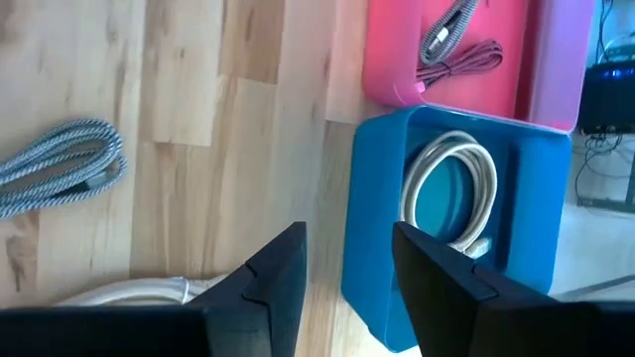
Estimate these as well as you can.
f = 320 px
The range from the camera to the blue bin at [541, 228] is 14.6 inches.
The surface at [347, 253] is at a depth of 11.2 inches.
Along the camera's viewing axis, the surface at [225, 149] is 8.8 inches out.
